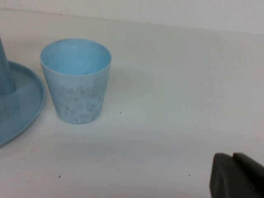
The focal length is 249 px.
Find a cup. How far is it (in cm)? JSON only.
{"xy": [76, 80], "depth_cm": 26.0}
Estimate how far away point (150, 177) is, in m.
0.279
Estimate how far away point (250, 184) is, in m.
0.089
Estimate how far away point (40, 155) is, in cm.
28.3
